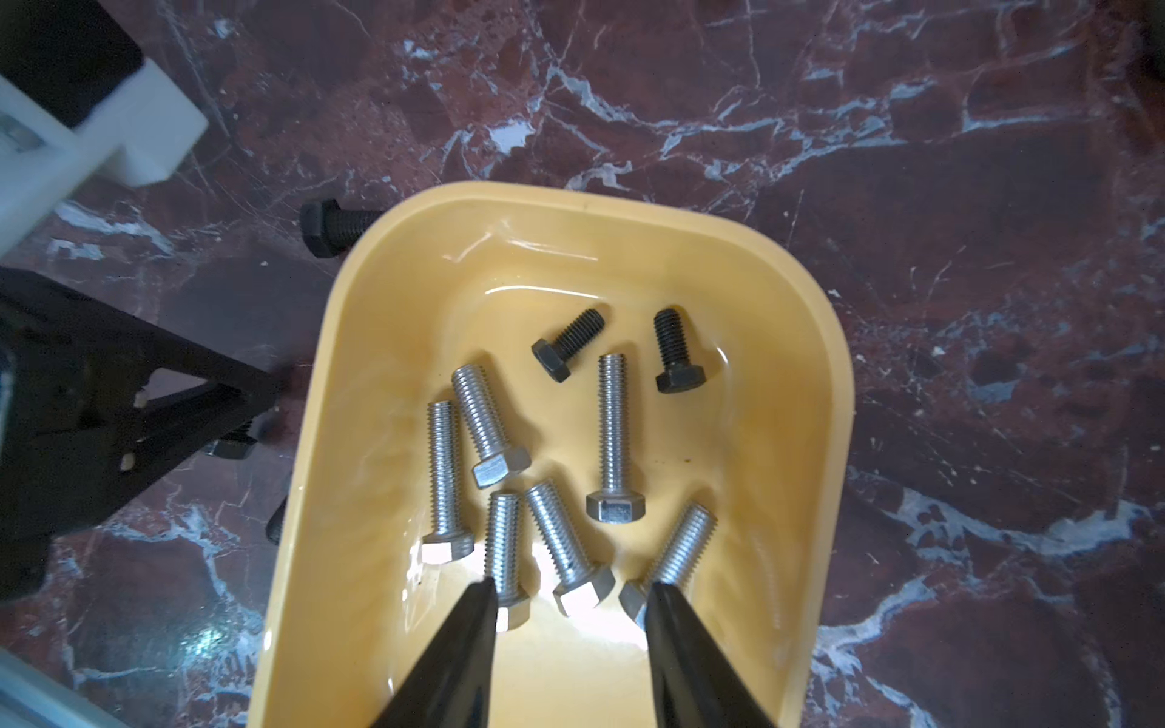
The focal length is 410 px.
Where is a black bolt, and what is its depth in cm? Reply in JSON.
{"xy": [552, 355], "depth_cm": 17.3}
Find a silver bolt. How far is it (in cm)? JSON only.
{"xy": [503, 458], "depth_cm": 16.8}
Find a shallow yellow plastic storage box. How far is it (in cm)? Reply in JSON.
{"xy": [479, 266], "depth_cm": 17.8}
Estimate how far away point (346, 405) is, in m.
0.15
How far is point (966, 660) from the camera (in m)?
0.17
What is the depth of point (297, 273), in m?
0.21
